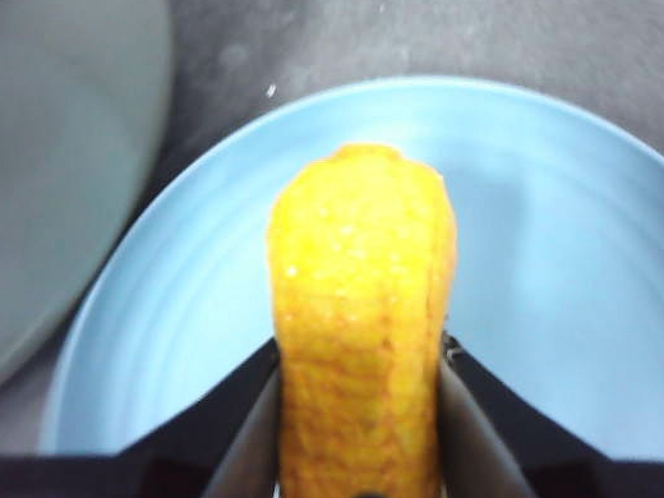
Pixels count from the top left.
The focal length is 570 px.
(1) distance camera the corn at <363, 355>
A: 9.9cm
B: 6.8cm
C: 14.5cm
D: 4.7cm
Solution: A
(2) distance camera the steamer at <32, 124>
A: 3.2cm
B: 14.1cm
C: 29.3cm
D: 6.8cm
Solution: B
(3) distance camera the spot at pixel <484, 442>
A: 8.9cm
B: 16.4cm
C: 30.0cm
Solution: A
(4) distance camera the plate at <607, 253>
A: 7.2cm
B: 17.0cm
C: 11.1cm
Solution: B
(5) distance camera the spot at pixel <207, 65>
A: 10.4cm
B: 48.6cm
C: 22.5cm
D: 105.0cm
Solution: C
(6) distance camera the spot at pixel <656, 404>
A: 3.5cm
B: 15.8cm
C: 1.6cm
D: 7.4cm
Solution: B
